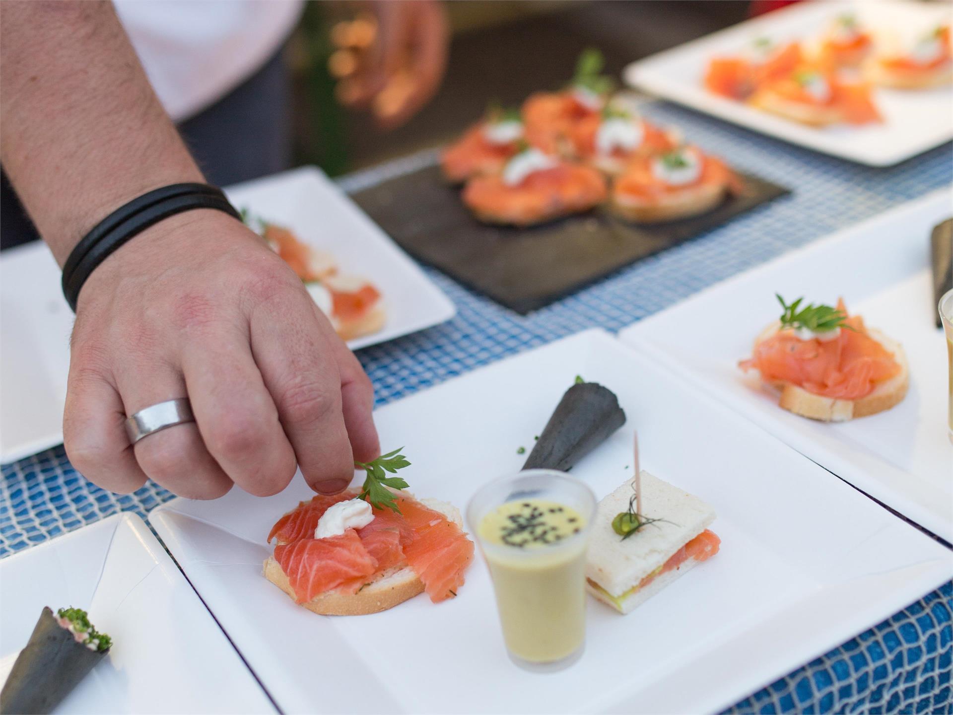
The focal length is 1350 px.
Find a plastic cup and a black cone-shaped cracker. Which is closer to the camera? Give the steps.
Plastic cup: at (537, 572), depth ≈ 38.5 cm
Black cone-shaped cracker: at (577, 427), depth ≈ 48.5 cm
Depths: 38.5 < 48.5
Closer to the camera: plastic cup
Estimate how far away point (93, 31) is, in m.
0.49
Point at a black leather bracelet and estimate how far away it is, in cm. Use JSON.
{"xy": [132, 226], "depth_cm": 45.9}
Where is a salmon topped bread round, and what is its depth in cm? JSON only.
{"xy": [369, 556], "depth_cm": 43.6}
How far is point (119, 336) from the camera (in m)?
0.43
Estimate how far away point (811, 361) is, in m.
0.51
